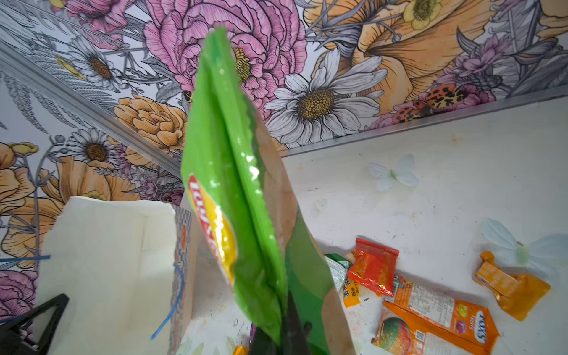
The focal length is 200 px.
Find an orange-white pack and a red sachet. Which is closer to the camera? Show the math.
Orange-white pack: at (429, 323), depth ≈ 33.2 cm
Red sachet: at (371, 270), depth ≈ 38.8 cm
Depths: 33.2 < 38.8
Closer to the camera: orange-white pack
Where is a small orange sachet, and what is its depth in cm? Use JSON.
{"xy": [511, 291], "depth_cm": 31.9}
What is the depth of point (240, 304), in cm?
6.6
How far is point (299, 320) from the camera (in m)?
0.07
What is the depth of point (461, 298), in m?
0.35
